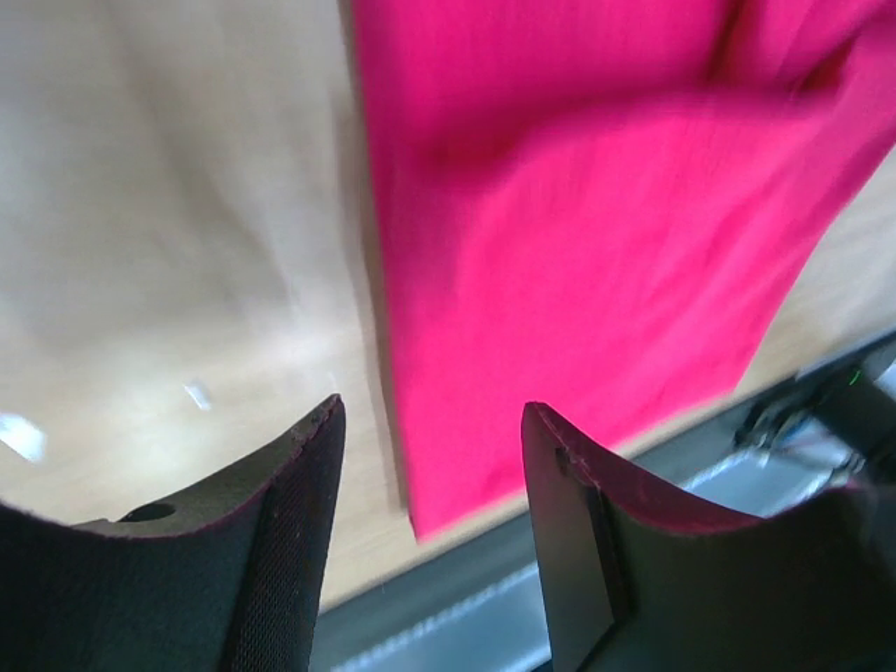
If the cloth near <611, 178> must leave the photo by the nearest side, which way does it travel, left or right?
right
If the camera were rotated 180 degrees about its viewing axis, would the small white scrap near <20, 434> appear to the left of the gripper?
no
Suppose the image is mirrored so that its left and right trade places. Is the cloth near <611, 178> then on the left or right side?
left
